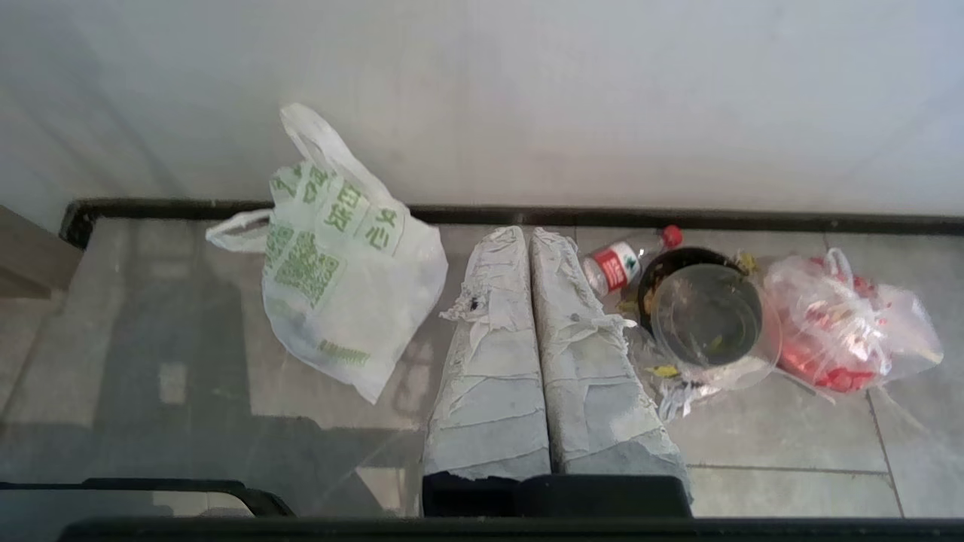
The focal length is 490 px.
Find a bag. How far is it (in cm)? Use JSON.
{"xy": [356, 266], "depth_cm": 54.7}
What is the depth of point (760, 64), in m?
0.498
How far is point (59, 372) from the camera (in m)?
0.703
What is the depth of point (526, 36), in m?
0.475
